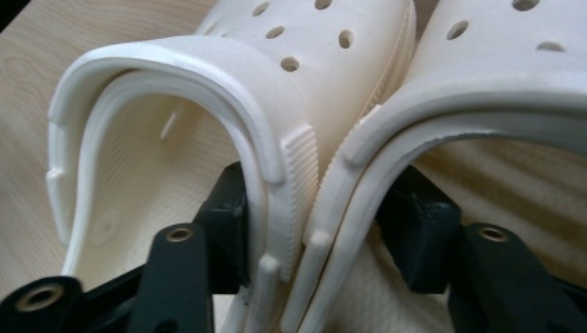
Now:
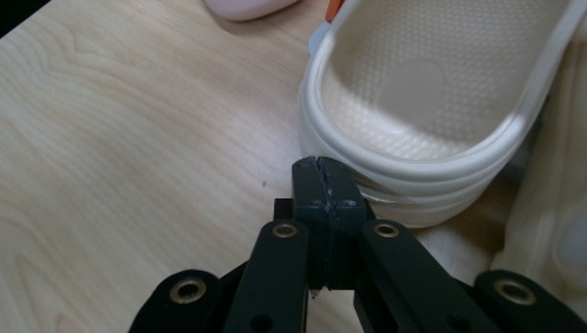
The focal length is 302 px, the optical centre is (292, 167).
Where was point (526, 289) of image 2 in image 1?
on the gripper
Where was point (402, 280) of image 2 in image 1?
on the gripper
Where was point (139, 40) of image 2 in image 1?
out of view
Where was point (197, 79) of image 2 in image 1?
out of view
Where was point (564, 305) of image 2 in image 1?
on the gripper
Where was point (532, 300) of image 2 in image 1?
on the gripper
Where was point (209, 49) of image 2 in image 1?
out of view
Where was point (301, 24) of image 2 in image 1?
out of view
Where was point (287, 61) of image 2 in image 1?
out of view
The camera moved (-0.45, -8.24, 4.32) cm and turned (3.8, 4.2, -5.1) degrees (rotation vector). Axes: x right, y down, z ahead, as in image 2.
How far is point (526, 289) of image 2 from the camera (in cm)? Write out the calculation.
Same point in image 1: it moves with the camera, so can't triangulate
Estimated depth ~ 5.7 cm
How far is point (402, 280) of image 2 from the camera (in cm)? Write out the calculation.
Same point in image 1: it moves with the camera, so can't triangulate
Estimated depth ~ 5.7 cm
